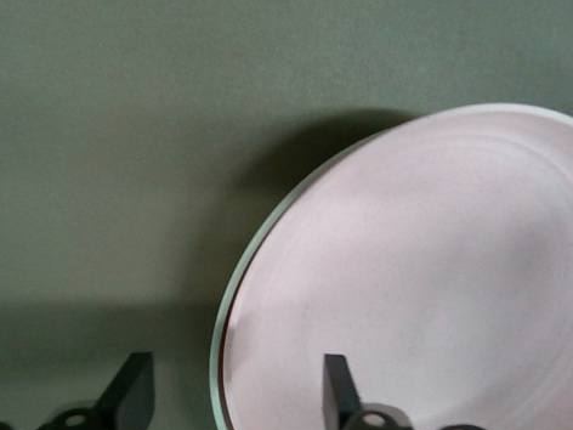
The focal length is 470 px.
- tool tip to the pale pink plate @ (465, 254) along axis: 6 centimeters
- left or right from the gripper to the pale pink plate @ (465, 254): Right
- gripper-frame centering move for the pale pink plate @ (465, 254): 10 centimeters to the right; 4 centimeters up
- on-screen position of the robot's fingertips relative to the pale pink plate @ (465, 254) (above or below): Below
